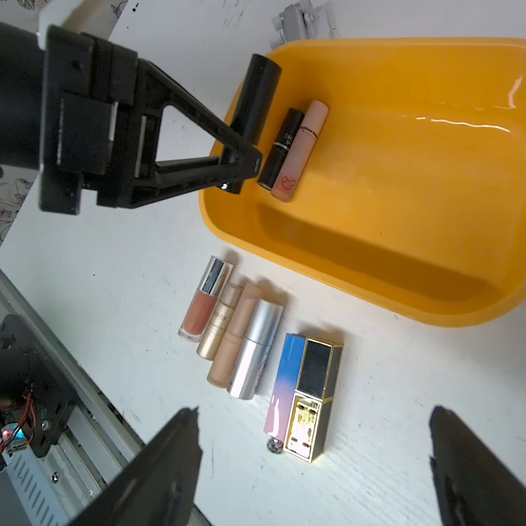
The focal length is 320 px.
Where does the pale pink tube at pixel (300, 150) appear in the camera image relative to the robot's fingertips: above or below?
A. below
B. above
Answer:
B. above
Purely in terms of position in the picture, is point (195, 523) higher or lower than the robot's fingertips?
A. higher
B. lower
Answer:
B. lower
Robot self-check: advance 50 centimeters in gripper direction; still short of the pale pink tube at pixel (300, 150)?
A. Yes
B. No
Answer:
B. No
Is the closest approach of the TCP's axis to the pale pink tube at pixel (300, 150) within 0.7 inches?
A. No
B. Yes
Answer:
A. No
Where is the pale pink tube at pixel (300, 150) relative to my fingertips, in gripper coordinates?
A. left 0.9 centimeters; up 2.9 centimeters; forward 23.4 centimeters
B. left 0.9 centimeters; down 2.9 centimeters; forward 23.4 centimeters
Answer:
A. left 0.9 centimeters; up 2.9 centimeters; forward 23.4 centimeters
